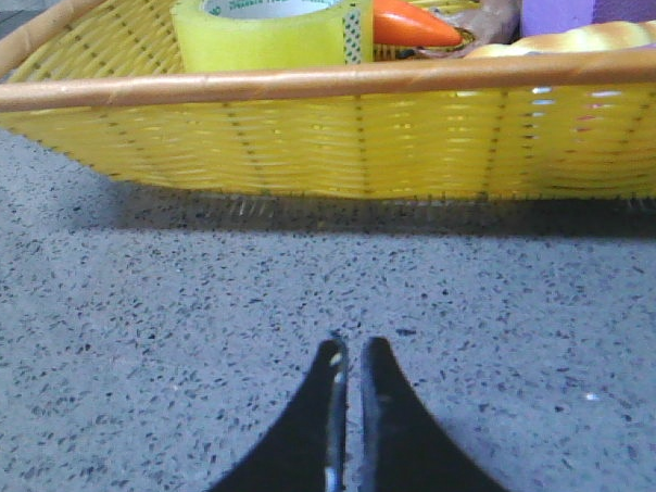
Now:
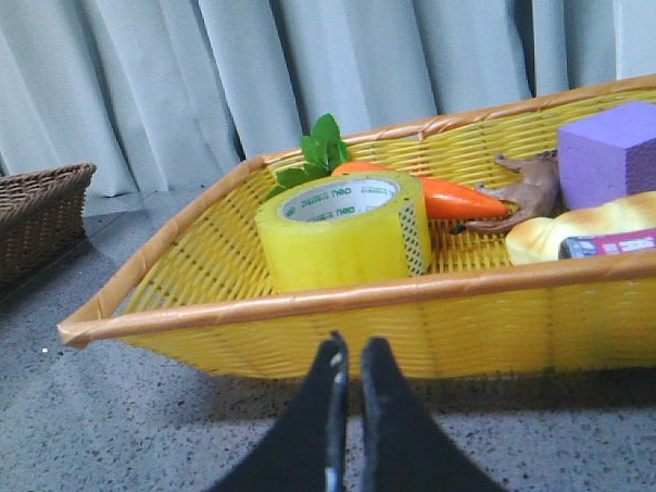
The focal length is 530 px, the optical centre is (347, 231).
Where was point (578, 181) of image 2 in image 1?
[541, 13]
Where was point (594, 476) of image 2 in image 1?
[514, 295]
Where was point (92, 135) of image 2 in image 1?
out of view
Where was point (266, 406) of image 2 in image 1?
[175, 218]
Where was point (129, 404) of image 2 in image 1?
[16, 207]
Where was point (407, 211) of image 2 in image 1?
[352, 19]
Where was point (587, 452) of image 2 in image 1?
[509, 274]
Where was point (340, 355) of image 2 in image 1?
on the gripper
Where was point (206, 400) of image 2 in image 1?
[107, 207]
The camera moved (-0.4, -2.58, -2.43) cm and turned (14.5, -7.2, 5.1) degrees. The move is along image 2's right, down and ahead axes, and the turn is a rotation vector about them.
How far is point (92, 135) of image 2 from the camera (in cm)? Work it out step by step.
Match in image 1: out of view, so can't triangulate
Depth: about 68.0 cm
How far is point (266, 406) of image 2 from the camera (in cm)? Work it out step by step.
Match in image 1: (175, 218)
Lens distortion: small
Without the rotation = (175, 218) rotated by (-14.5, 7.2, -5.1) degrees = (248, 365)
Parallax in y = 365 - 406 = -41 px
Pixels from centre = 365 - 231 = 134 px
Depth = (focal length * move down - pixels from centre * move ahead) / parallax = (530 * (-2.58) - 134 * (-2.43)) / (-41) = (-1367.4 - (-325.62)) / (-41) = -1041.78 / (-41) = 25.4 cm
